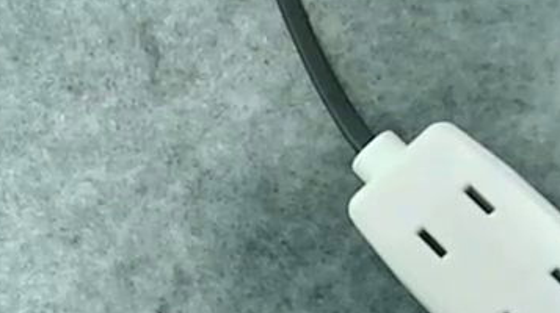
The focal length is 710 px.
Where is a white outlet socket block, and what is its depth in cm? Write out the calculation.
Location: (521, 288)
Edge pixels: (419, 301), (534, 187)
Apparent size = √((534 - 419)² + (301 - 187)²) = 162 px
Actual size ≈ 3.0 cm
Depth = focal length × actual size / apparent size = 710 × 3.0 / 162 = 13.1 cm
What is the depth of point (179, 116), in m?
0.169
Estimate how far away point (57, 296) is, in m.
0.173
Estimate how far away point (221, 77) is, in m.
0.167
